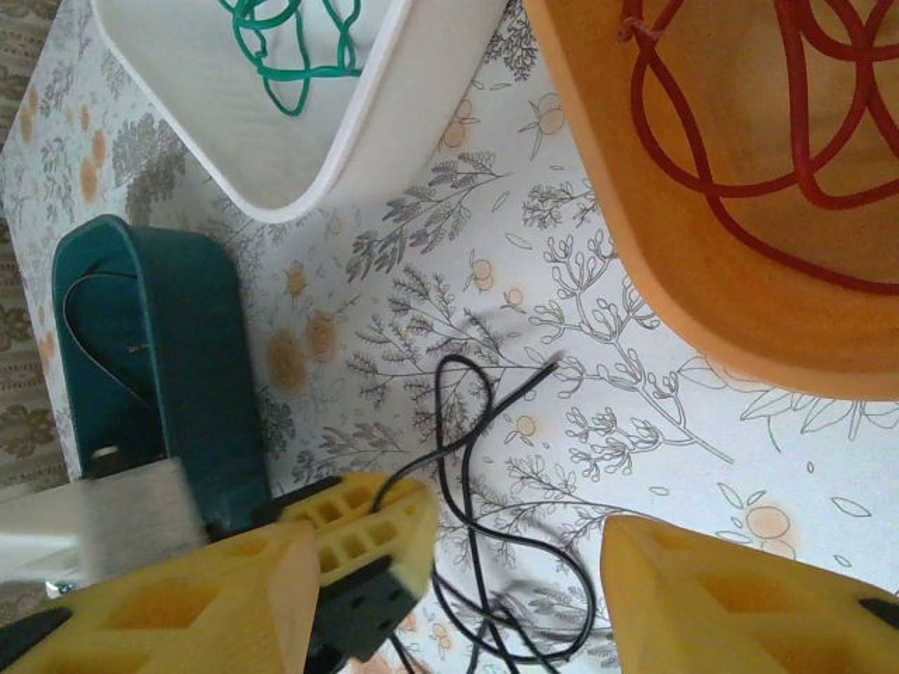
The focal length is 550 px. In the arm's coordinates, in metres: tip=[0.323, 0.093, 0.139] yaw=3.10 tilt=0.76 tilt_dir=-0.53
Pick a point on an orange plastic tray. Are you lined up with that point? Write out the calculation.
Orange plastic tray: pixel (804, 333)
Going straight down, the gripper lands at: (690, 406)
Offset right in the picture ~ 0.038 m
Offset up in the picture ~ 0.031 m
Picture right, in the arm's axes = (cos(yaw), sin(yaw)) = (cos(3.10), sin(3.10)) = (-0.999, 0.042)
Picture up, in the arm's axes = (-sin(yaw), cos(yaw)) = (-0.042, -0.999)
Move = offset right * picture right + offset up * picture up = 0.038 * (-0.999, 0.042) + 0.031 * (-0.042, -0.999) = (-0.039, -0.029) m
New position = tip + move = (0.323, 0.093) + (-0.039, -0.029) = (0.284, 0.064) m
Distance to move = sqrt((-0.039)**2 + (-0.029)**2) = 0.049 m
Lined up (within 0.02 m)? 0.049 >= 0.02, so no
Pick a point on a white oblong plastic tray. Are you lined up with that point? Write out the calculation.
White oblong plastic tray: pixel (367, 132)
Going straight down, the gripper lands at: (690, 406)
Offset right in the picture ~ -0.093 m
Offset up in the picture ~ 0.097 m
Picture right, in the arm's axes = (cos(yaw), sin(yaw)) = (cos(3.10), sin(3.10)) = (-0.999, 0.042)
Picture up, in the arm's axes = (-sin(yaw), cos(yaw)) = (-0.042, -0.999)
Move = offset right * picture right + offset up * picture up = -0.093 * (-0.999, 0.042) + 0.097 * (-0.042, -0.999) = (0.089, -0.101) m
New position = tip + move = (0.323, 0.093) + (0.089, -0.101) = (0.412, -0.008) m
Distance to move = sqrt(0.089**2 + (-0.101)**2) = 0.135 m
Lined up (within 0.02 m)? 0.135 >= 0.02, so no
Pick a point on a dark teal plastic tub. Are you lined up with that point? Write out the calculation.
Dark teal plastic tub: pixel (155, 312)
Going straight down, the gripper lands at: (690, 406)
Offset right in the picture ~ -0.268 m
Offset up in the picture ~ 0.029 m
Picture right, in the arm's axes = (cos(yaw), sin(yaw)) = (cos(3.10), sin(3.10)) = (-0.999, 0.042)
Picture up, in the arm's axes = (-sin(yaw), cos(yaw)) = (-0.042, -0.999)
Move = offset right * picture right + offset up * picture up = -0.268 * (-0.999, 0.042) + 0.029 * (-0.042, -0.999) = (0.267, -0.040) m
New position = tip + move = (0.323, 0.093) + (0.267, -0.040) = (0.590, 0.053) m
Distance to move = sqrt(0.267**2 + (-0.040)**2) = 0.270 m
Lined up (within 0.02 m)? 0.270 >= 0.02, so no
